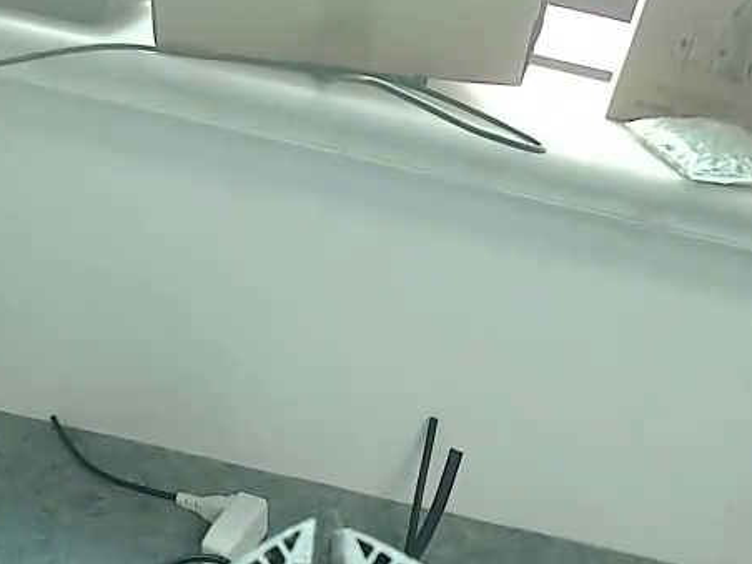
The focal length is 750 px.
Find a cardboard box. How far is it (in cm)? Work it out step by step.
Pixel: (438, 35)
Edges: (157, 38), (536, 38)
Apparent size = 536 − 157 = 379 px
Actual size ≈ 18.2 cm
Distance = focal length × actual size / apparent size = 750 × 18.2 / 379 = 36.0 cm
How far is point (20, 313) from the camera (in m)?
0.48
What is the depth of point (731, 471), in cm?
47.1
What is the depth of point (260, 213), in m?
0.41
